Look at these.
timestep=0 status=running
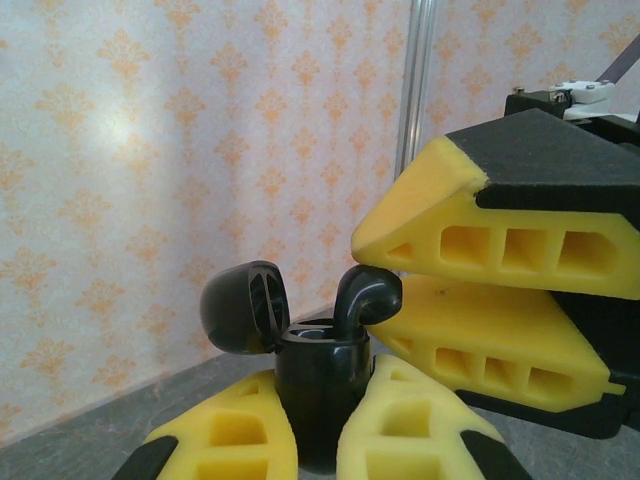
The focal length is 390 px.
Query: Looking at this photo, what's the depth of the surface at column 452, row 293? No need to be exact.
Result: 118mm.
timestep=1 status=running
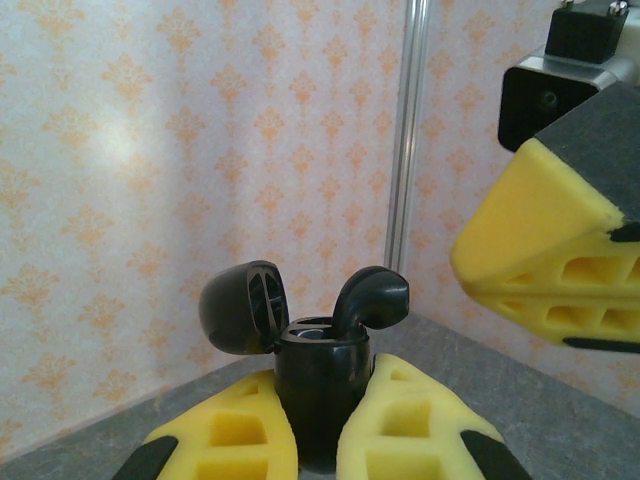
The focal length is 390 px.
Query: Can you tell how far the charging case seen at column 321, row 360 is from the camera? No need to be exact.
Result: 80mm.
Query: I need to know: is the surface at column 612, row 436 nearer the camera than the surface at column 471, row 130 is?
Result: Yes.
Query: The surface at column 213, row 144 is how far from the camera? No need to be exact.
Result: 590mm.
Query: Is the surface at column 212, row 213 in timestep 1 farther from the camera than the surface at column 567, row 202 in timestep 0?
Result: Yes.
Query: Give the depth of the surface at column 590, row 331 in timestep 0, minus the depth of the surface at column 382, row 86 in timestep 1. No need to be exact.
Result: -692mm.
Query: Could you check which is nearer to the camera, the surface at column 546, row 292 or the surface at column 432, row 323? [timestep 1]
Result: The surface at column 546, row 292.
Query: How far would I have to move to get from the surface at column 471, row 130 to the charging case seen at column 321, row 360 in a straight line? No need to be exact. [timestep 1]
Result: 783mm.
